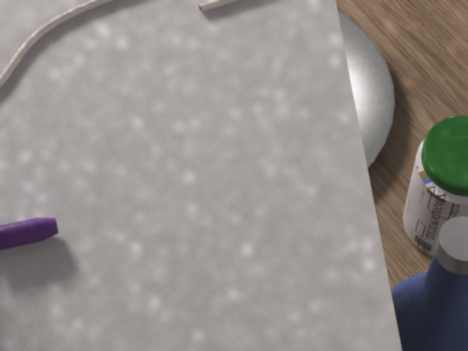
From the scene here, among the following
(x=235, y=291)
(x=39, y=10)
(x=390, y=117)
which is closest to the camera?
(x=235, y=291)

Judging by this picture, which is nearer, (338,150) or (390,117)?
(338,150)

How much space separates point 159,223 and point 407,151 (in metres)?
0.639

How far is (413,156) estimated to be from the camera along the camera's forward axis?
105.1 centimetres

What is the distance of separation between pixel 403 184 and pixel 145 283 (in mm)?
632

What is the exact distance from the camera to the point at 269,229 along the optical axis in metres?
0.445

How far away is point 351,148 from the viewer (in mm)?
466

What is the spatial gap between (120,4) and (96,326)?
160 millimetres

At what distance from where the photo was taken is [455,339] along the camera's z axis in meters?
0.718

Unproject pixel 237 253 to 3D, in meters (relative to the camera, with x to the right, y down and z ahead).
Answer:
(0.001, 0.031, 0.439)

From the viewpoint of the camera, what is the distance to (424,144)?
91.5 cm

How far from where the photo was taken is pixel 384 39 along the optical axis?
3.698 feet

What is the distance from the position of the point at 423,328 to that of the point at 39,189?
343 mm

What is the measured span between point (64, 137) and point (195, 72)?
0.064 meters

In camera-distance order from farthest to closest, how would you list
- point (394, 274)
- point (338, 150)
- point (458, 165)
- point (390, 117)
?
1. point (390, 117)
2. point (394, 274)
3. point (458, 165)
4. point (338, 150)

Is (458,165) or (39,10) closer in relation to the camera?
(39,10)

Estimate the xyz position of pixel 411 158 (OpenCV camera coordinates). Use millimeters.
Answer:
(166, -16, 1050)

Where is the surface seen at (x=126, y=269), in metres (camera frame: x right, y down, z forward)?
(-0.042, 0.037, 0.436)

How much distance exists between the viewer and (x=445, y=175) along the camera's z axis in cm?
89.8

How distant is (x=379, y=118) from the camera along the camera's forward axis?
1052 mm

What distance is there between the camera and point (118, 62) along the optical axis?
49.1 centimetres

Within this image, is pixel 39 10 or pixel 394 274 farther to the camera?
pixel 394 274

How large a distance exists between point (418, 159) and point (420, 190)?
0.086ft
